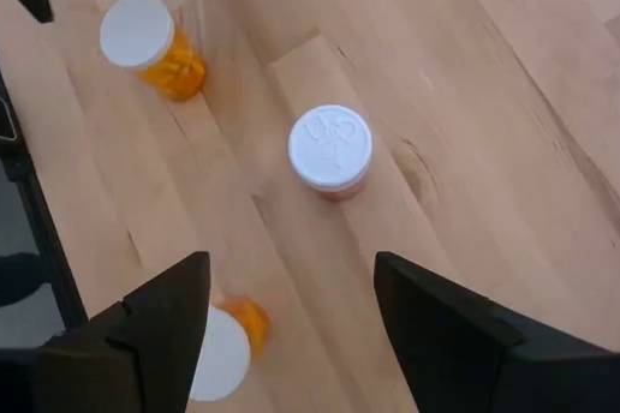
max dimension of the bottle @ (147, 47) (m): 0.074
